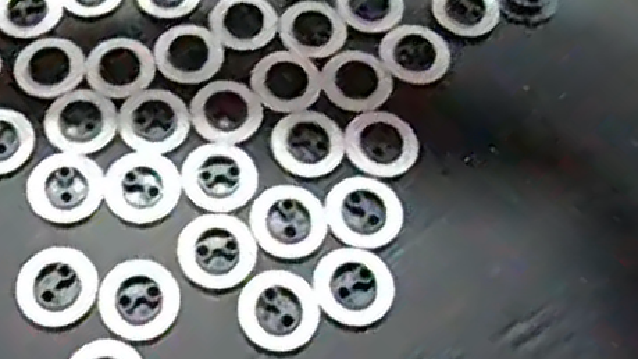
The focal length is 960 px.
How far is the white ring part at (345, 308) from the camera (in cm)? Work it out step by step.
Opposite edges: (313, 287), (395, 287)
True size: about 3.0 cm
Size in the image = 395 - 313 = 82 px
Distance from the camera = focal length * true size / size in the image = 960 * 3.0 / 82 = 35.1 cm
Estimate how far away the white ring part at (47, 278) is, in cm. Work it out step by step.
Opposite edges: (14, 286), (98, 286)
True size: about 3.0 cm
Size in the image = 98 - 14 = 84 px
Distance from the camera = focal length * true size / size in the image = 960 * 3.0 / 84 = 34.3 cm
